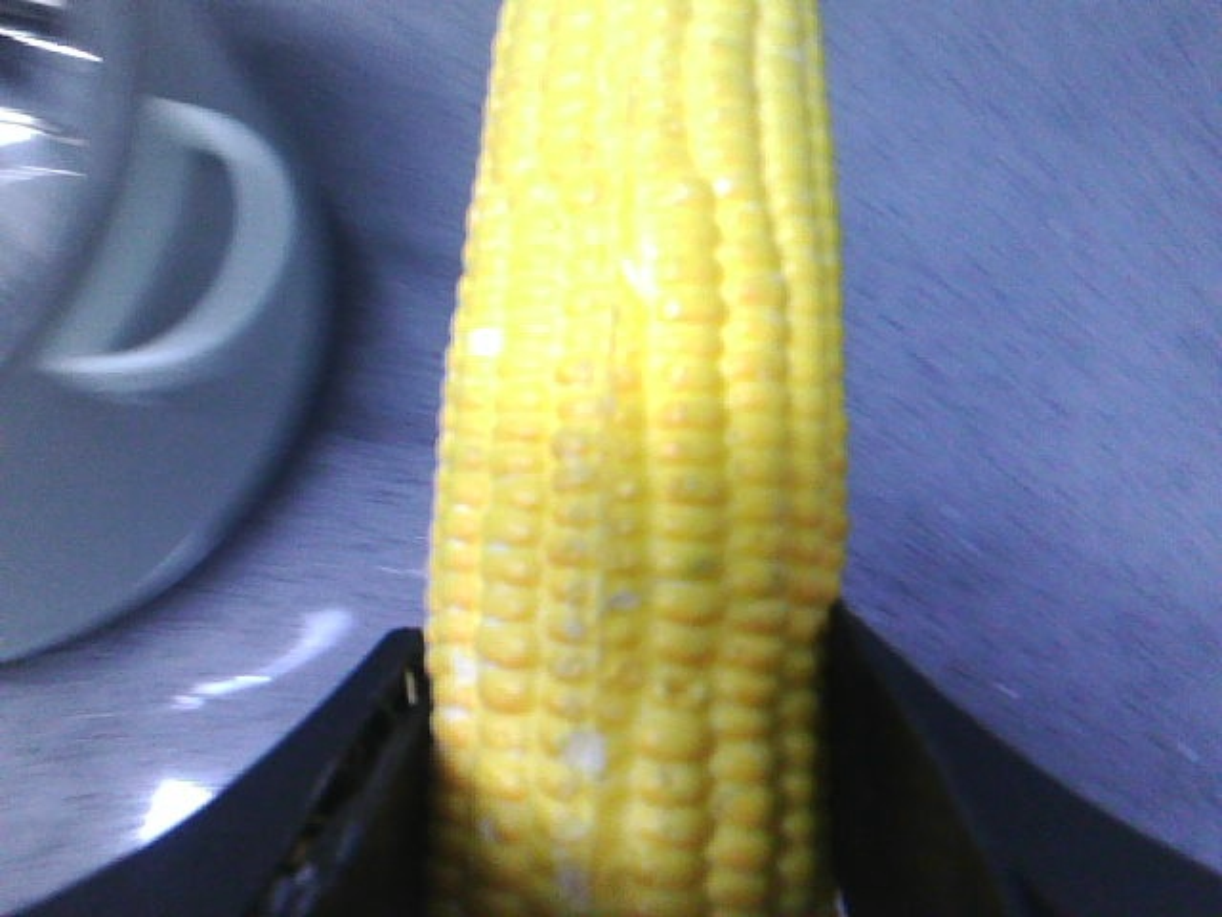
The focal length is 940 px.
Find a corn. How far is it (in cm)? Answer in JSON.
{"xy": [634, 583], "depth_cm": 9.4}
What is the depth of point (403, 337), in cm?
34.3
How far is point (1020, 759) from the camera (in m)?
0.08
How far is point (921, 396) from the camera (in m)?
0.33
